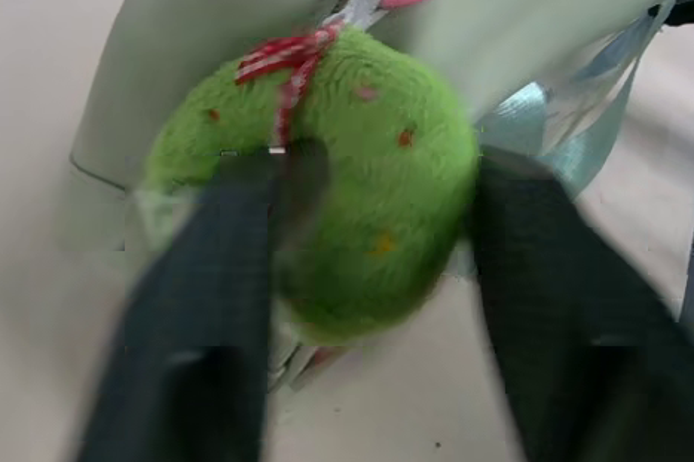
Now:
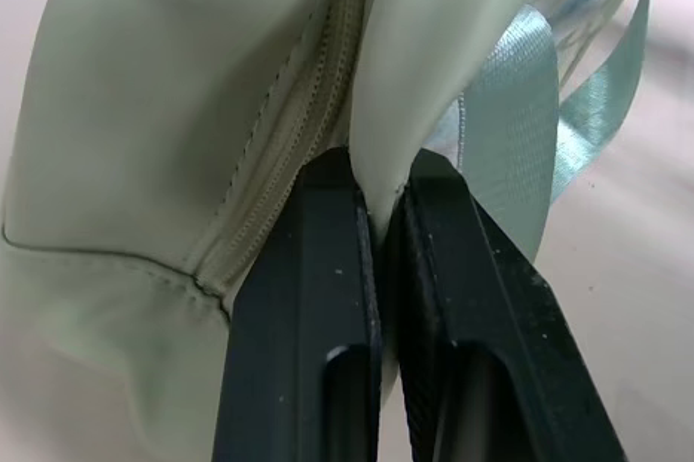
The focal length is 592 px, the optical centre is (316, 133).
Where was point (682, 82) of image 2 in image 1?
[661, 158]
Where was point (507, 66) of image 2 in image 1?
[509, 125]
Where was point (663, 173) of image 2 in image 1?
[638, 236]
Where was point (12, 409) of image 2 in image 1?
[70, 377]
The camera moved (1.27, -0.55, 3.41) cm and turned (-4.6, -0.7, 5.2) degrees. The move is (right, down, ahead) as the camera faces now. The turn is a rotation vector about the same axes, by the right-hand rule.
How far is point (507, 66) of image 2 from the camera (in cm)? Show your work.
Same point in image 1: (509, 125)
Lens distortion: small
Without the rotation = (509, 125) rotated by (4.6, 0.7, -5.2) degrees = (514, 59)
Disparity in x = 514 - 507 = 7 px, too small to triangulate
Estimated depth ~ 10.7 cm
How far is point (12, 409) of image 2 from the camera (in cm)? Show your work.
Same point in image 1: (70, 377)
Lens distortion: small
Without the rotation = (70, 377) rotated by (4.6, 0.7, -5.2) degrees = (106, 342)
Disparity in x = 106 - 12 = 94 px
Pixels from centre = 106 - 316 = -210 px
Depth = (focal length * move right - pixels from centre * move ahead) / disparity = (592 * 1.27 - (-210) * 3.41) / 94 = (751.84 - (-716.1)) / 94 = 1467.94 / 94 = 15.6 cm
